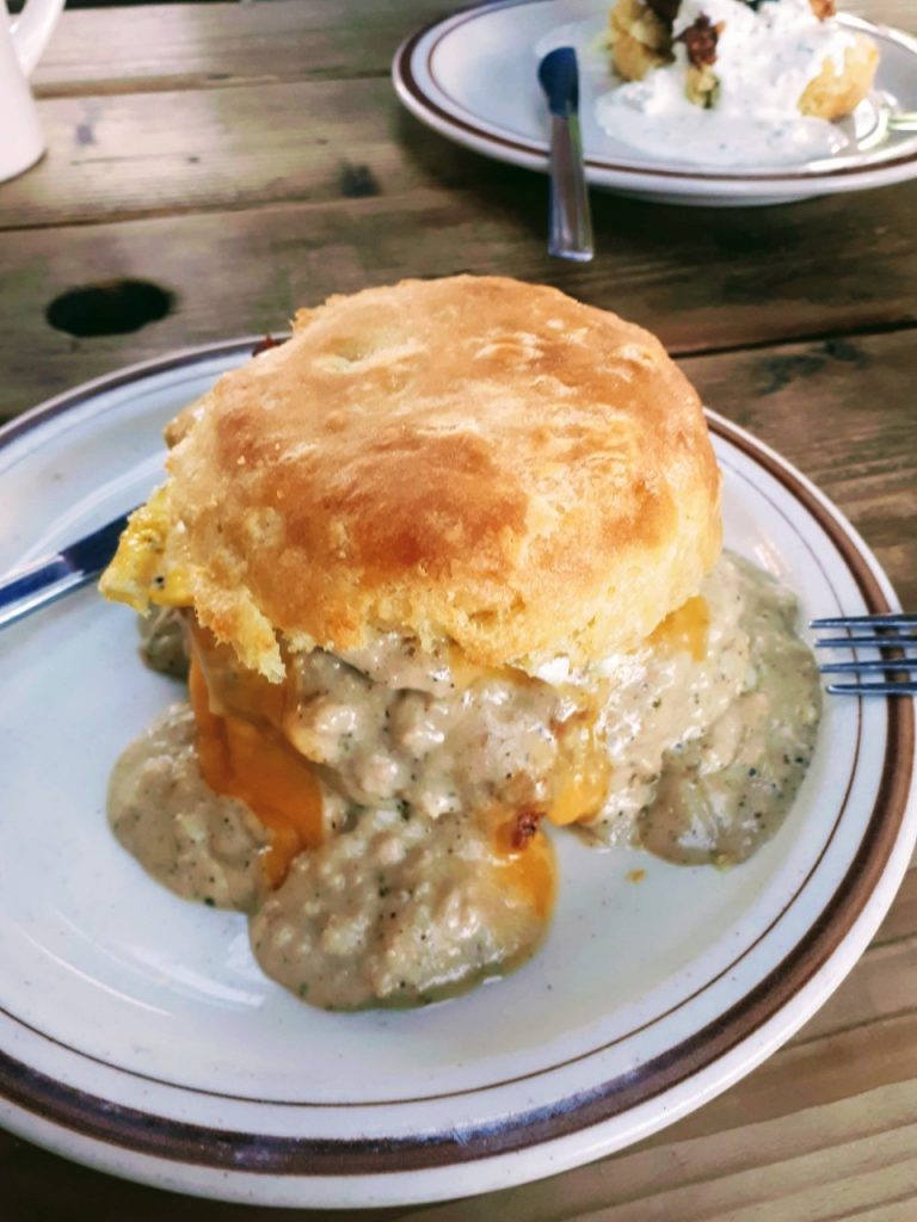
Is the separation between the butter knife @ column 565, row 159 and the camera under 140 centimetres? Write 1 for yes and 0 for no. 1
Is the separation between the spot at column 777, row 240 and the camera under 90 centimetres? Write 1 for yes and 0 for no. 1
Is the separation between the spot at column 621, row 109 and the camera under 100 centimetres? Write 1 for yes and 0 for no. 1
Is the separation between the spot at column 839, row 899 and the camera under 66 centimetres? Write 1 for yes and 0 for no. 1
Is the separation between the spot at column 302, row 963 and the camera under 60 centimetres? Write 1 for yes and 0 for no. 1
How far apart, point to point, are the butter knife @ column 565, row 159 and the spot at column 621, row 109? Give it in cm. 9.4 centimetres
